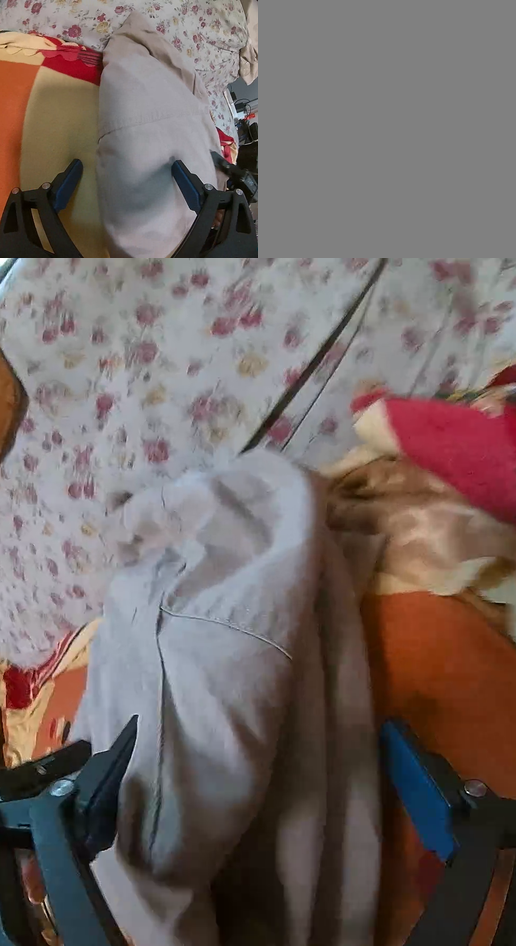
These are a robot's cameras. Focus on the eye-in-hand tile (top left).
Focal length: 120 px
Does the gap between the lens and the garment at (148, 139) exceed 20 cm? No.
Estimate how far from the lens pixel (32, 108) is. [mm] 98 mm.
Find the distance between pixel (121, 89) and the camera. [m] 0.116 m.
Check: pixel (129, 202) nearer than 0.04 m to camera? No.
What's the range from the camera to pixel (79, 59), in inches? 6.7 in.
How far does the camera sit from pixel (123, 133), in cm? 10.4 cm.
